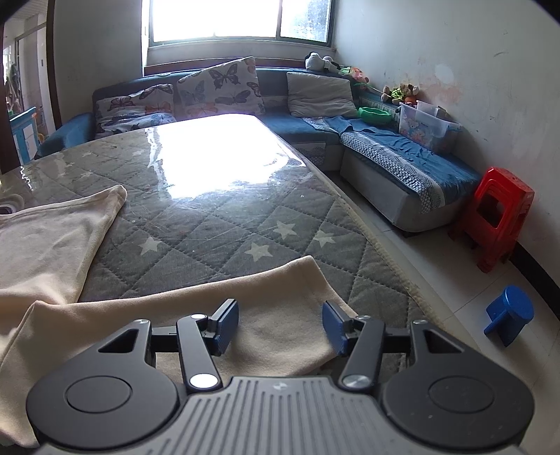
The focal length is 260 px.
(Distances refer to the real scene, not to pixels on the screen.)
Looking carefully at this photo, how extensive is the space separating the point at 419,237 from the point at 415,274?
1.358 meters

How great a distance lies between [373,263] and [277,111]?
202.7cm

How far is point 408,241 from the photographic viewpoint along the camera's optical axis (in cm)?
135.2

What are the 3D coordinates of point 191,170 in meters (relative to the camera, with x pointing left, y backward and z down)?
(0.122, -0.337, -0.101)

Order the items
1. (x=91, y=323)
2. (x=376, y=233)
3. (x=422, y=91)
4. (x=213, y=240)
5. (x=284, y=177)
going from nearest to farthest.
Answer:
1. (x=91, y=323)
2. (x=213, y=240)
3. (x=376, y=233)
4. (x=284, y=177)
5. (x=422, y=91)

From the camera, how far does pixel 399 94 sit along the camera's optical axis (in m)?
1.750

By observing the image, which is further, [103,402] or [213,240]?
[213,240]

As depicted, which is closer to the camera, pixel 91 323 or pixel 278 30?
pixel 91 323

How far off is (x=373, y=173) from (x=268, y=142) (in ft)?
3.853

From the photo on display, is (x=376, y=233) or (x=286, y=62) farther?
(x=286, y=62)

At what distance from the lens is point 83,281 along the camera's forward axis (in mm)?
171

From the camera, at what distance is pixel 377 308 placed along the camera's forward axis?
0.602ft

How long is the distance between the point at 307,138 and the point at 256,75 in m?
0.729

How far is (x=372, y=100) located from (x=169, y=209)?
228.5cm

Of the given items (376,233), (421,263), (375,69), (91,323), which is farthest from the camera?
(375,69)

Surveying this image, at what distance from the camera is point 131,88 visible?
146.7 centimetres

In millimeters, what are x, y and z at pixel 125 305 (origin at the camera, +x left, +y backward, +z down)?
(94, -136, 38)

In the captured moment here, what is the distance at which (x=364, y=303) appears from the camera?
7.40 inches

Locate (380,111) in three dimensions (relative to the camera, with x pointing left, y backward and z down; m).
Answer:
(-0.810, -1.809, -1.065)

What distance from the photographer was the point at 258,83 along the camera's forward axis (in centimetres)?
179.6

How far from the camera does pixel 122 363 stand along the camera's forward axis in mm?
57

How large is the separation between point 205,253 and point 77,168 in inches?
14.24

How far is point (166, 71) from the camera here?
1746mm
